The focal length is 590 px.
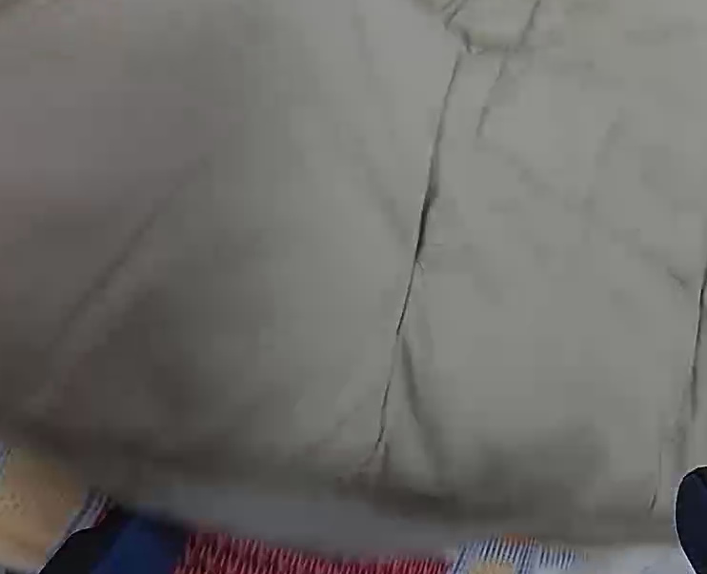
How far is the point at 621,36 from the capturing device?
12.6 centimetres

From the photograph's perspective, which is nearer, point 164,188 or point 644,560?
point 164,188

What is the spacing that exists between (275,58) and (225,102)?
1.1 centimetres

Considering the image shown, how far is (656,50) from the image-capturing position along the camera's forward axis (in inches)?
5.14

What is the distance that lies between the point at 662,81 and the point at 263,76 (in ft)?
0.341

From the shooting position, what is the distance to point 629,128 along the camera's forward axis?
12.8cm

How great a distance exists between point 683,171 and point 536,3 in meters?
0.062

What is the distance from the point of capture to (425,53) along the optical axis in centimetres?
10.4

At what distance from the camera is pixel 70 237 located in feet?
0.300

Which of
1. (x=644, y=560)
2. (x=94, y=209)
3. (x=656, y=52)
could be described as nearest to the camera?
(x=94, y=209)

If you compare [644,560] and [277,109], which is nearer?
[277,109]

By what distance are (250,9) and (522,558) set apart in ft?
0.499

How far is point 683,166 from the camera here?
13.8cm

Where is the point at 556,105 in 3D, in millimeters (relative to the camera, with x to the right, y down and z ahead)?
(44, -40, 119)

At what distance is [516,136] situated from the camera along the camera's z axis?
0.380ft

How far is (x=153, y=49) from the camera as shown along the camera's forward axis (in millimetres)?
88

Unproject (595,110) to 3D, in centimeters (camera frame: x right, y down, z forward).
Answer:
(5.5, -4.1, 12.4)

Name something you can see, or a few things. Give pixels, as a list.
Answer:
- khaki quilted jacket (427, 78)
